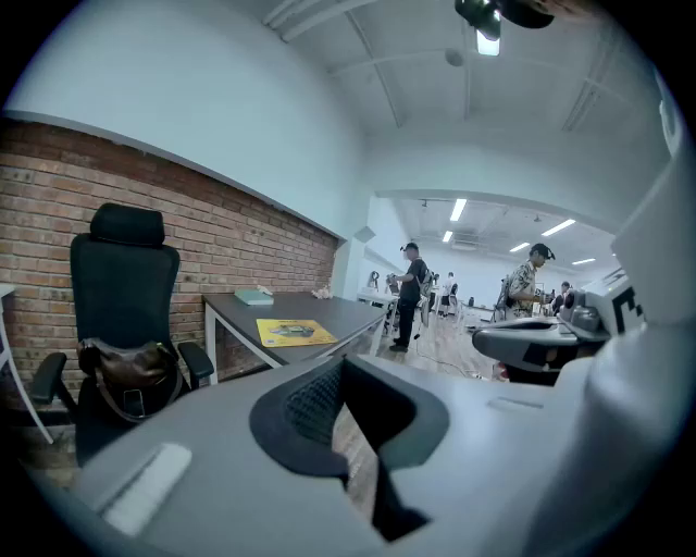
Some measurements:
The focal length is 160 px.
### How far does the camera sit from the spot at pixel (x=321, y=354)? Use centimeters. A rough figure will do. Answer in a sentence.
The spot at pixel (x=321, y=354) has a depth from the camera of 55 cm.

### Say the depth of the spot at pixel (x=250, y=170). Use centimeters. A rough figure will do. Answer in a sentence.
The camera is separated from the spot at pixel (x=250, y=170) by 81 cm.

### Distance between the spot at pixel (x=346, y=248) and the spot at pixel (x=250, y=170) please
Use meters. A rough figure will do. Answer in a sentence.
The estimated distance from the spot at pixel (x=250, y=170) to the spot at pixel (x=346, y=248) is 1.40 m.

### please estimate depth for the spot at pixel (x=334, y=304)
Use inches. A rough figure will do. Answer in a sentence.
Along the camera's viewing axis, the spot at pixel (x=334, y=304) is 53 in out.

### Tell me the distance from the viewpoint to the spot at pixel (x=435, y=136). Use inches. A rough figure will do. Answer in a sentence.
The distance between the lens and the spot at pixel (x=435, y=136) is 65 in.

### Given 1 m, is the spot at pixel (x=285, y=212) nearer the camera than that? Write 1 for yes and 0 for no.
0

